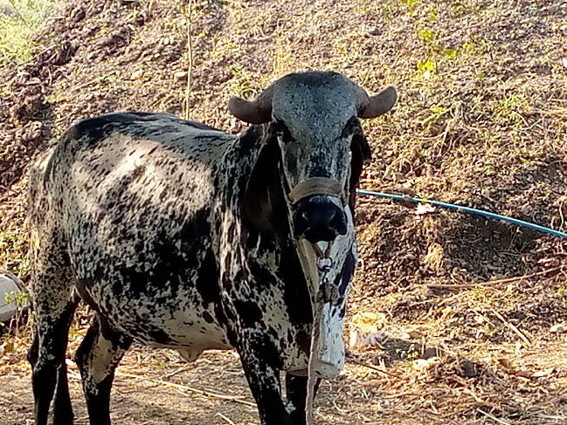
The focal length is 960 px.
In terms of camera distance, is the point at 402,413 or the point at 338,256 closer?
the point at 338,256

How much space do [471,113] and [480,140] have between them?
0.38m

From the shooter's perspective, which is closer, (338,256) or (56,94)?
(338,256)

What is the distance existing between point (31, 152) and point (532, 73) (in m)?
4.92

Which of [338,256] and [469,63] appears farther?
[469,63]

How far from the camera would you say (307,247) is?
11.3 feet

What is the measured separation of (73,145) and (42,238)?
0.49 meters

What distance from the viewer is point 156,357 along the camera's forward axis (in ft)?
22.8

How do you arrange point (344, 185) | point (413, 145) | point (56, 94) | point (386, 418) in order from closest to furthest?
point (344, 185) < point (386, 418) < point (413, 145) < point (56, 94)

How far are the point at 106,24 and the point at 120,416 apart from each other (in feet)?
20.6

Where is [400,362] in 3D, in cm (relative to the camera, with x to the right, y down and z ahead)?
(77, 99, 636)

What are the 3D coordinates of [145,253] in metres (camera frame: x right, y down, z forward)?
(-0.58, 0.17, 4.09)

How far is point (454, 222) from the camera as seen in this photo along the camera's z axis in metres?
7.83

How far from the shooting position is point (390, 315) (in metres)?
7.27

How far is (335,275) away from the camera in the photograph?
11.4 feet

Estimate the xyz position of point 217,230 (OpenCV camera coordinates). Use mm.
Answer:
(-267, 74, 3878)

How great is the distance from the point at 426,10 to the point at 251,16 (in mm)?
1942

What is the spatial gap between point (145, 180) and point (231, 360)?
110 inches

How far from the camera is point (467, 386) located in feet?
18.9

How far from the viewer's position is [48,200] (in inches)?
190

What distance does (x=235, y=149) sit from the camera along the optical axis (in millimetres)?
3907

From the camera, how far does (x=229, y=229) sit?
3.78 meters

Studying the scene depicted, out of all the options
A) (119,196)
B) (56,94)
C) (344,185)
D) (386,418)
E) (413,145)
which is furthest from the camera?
(56,94)
